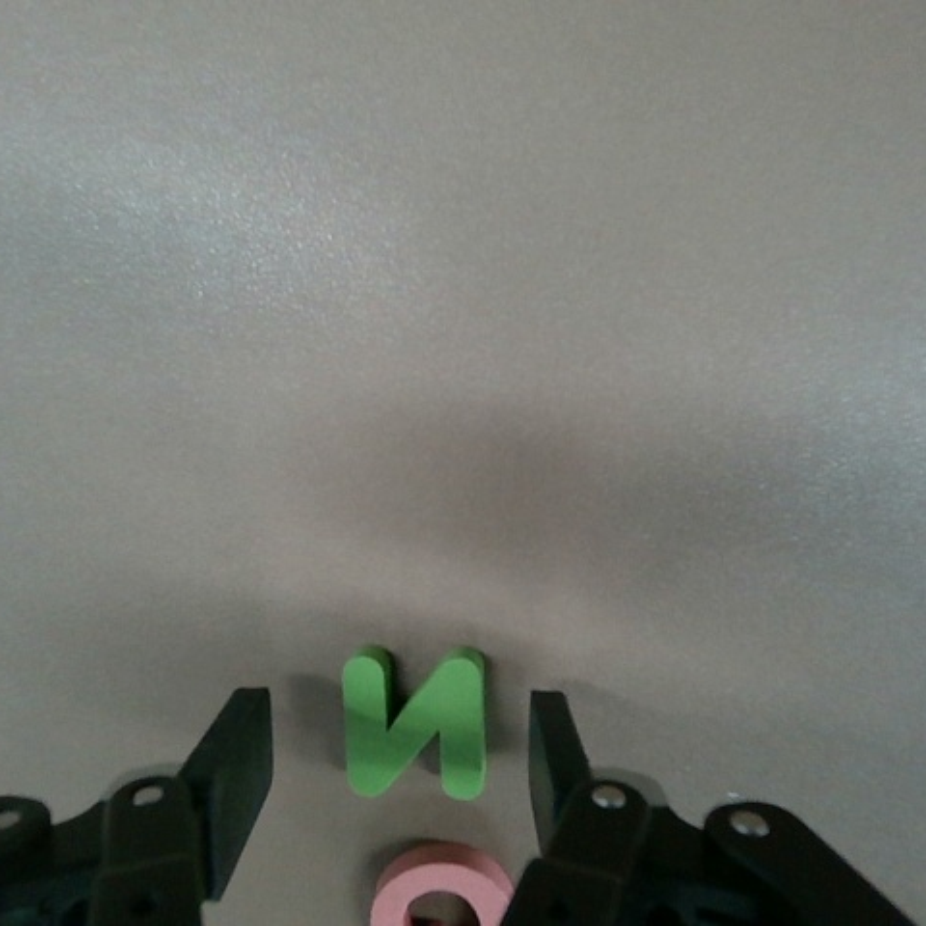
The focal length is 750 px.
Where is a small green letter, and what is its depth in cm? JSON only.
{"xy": [448, 705], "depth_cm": 15.7}
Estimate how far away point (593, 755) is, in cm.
16.5
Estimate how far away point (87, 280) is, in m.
0.16
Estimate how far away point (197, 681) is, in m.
0.17
